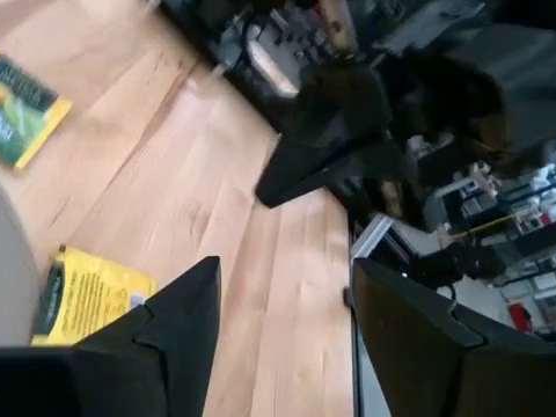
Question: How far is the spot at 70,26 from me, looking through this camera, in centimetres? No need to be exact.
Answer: around 32 cm

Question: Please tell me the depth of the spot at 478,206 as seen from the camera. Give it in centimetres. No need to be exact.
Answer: around 492 cm

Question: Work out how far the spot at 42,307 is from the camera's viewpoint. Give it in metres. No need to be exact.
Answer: around 0.20 m

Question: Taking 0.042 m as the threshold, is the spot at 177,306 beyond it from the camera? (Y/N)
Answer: Y

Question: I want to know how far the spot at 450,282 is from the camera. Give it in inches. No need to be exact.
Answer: around 29 in

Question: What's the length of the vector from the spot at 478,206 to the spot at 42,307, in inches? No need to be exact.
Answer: around 214 in

